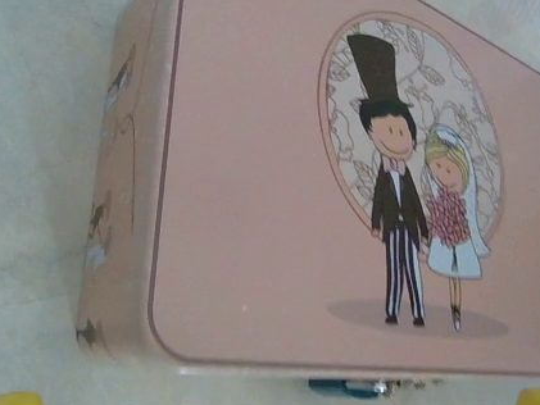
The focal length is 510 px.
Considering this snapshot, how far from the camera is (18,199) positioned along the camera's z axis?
0.205 meters

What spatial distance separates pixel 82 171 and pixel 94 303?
0.066m

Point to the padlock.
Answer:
(345,388)

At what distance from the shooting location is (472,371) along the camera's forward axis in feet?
0.661

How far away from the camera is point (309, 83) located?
19.1cm

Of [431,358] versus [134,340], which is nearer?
[134,340]

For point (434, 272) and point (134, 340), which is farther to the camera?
point (434, 272)

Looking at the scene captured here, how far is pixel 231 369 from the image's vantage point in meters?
0.145

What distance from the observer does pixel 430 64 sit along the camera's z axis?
0.238 metres

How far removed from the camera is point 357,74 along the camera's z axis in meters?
0.207

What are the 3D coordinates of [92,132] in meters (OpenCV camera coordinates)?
(-0.080, -0.031, 0.229)

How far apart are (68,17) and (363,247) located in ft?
0.564

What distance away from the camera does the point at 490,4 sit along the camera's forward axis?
0.470m

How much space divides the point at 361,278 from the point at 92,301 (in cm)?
9.9

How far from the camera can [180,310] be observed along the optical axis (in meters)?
0.140

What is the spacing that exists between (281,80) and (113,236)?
0.081 meters

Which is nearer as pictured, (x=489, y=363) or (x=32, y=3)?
(x=489, y=363)

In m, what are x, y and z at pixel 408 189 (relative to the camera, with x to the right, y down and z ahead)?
(0.057, -0.005, 0.207)
